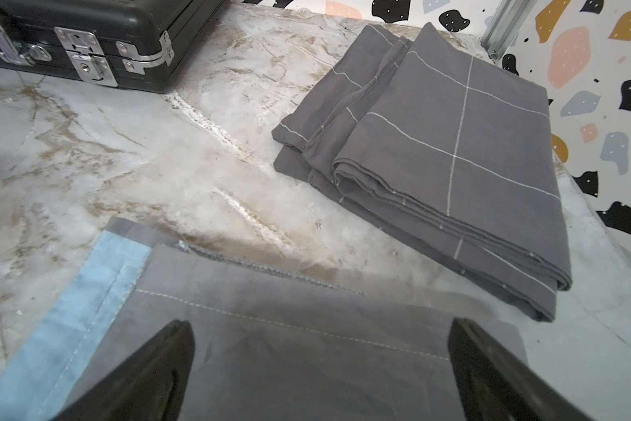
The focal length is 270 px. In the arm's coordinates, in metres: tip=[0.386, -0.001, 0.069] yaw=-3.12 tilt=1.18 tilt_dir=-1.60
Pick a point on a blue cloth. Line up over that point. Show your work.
Blue cloth: at (27, 396)
Going straight down, the gripper lands at: (316, 352)
Error right in the picture ≈ -0.122 m
Error up in the picture ≈ -0.014 m
Picture right, in the arm's axes = (cos(yaw), sin(yaw)) = (cos(-3.12), sin(-3.12)) = (-1.000, -0.022)
Picture up, in the arm's axes = (-sin(yaw), cos(yaw)) = (0.022, -1.000)
Move = error right * picture right + error up * picture up = -0.122 * (-1.000, -0.022) + (-0.014) * (0.022, -1.000) = (0.122, 0.017) m
Target = tip + move = (0.386, -0.001) + (0.122, 0.017) = (0.508, 0.016) m
Distance to move = sqrt(0.122^2 + 0.017^2) = 0.123 m
Lined up before moving (within 0.02 m)? 0.123 >= 0.02, so no
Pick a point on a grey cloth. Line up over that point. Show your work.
Grey cloth: at (429, 146)
Going straight down, the gripper lands at: (316, 352)
Error right in the picture ≈ 0.086 m
Error up in the picture ≈ 0.134 m
Picture right, in the arm's axes = (cos(yaw), sin(yaw)) = (cos(-3.12), sin(-3.12)) = (-1.000, -0.022)
Picture up, in the arm's axes = (-sin(yaw), cos(yaw)) = (0.022, -1.000)
Move = error right * picture right + error up * picture up = 0.086 * (-1.000, -0.022) + 0.134 * (0.022, -1.000) = (-0.083, -0.136) m
Target = tip + move = (0.386, -0.001) + (-0.083, -0.136) = (0.303, -0.137) m
Distance to move = sqrt((-0.083)^2 + (-0.136)^2) = 0.159 m
Lined up before moving (within 0.02 m)? 0.159 >= 0.02, so no
